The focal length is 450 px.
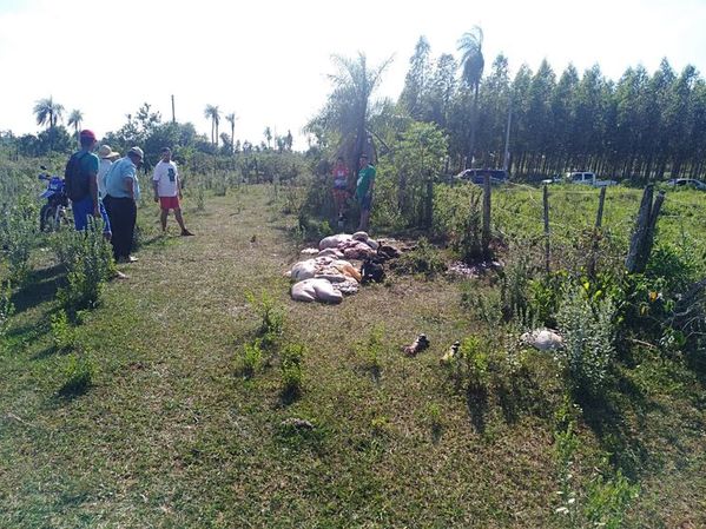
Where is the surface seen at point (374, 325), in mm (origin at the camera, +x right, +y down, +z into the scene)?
(223, 645, 4778)

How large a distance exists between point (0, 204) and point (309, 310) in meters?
5.87

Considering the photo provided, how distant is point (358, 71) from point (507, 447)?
11.5 m

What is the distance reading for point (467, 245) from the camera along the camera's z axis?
7159 millimetres

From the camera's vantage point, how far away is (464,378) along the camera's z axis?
3.67 metres

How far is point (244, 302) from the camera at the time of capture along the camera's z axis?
5295 mm

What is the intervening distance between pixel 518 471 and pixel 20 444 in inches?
120

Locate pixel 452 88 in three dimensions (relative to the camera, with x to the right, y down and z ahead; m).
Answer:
(8.27, -14.68, 37.95)

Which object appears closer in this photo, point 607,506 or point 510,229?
point 607,506

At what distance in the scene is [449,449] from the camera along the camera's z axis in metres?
2.92

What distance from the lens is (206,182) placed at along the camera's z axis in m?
18.4

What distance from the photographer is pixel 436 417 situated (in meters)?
3.17

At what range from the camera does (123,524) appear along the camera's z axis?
7.36ft

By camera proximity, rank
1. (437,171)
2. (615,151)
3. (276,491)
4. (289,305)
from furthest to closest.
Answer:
(615,151)
(437,171)
(289,305)
(276,491)

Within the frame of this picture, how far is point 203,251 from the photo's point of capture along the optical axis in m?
7.63

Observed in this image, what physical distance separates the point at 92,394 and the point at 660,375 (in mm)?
4462

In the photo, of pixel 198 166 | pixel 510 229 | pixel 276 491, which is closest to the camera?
pixel 276 491

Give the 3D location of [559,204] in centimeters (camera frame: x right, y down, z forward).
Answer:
(637, -186, 1403)

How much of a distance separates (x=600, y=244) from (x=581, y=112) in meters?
36.8

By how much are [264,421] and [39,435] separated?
1402mm

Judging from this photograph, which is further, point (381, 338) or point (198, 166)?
point (198, 166)

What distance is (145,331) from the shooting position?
4.38 m

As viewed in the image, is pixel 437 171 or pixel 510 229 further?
pixel 437 171
